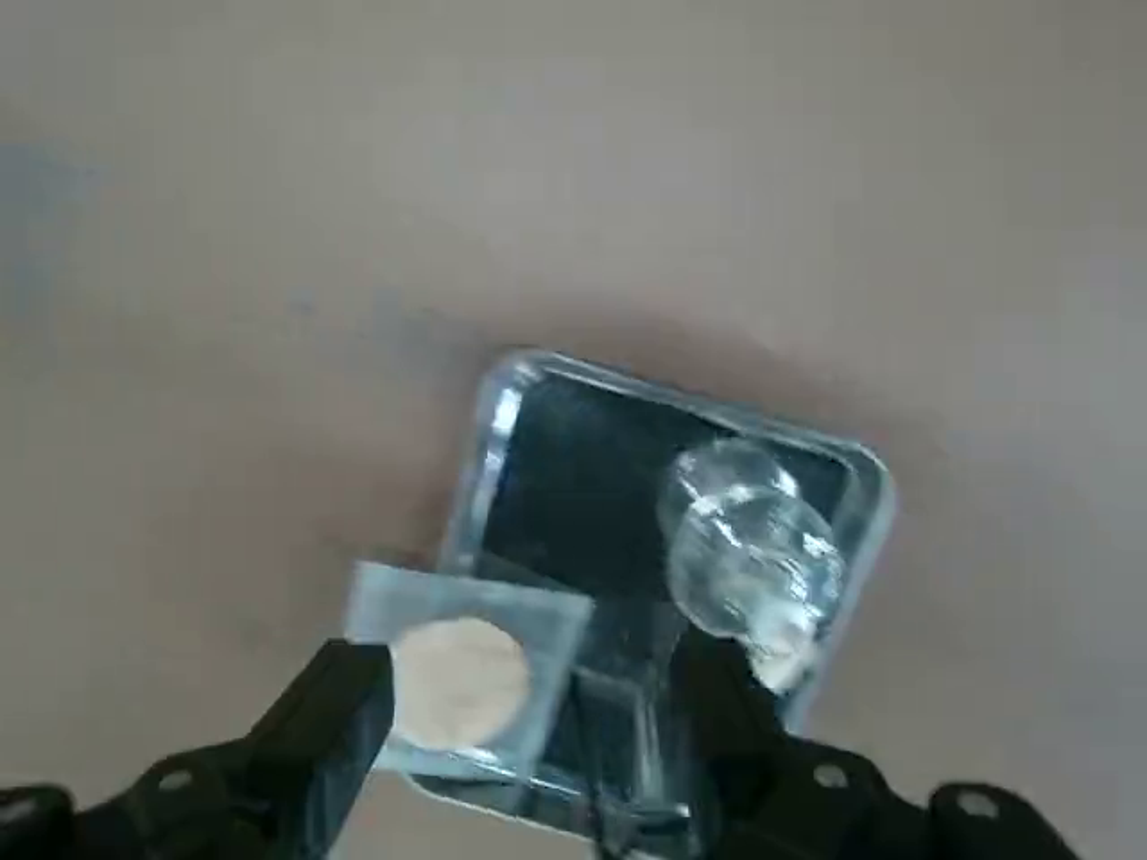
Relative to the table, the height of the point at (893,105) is 0.000m.
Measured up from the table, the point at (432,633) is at 0.025m.
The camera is 0.350m above the table.
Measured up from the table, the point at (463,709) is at 0.019m.
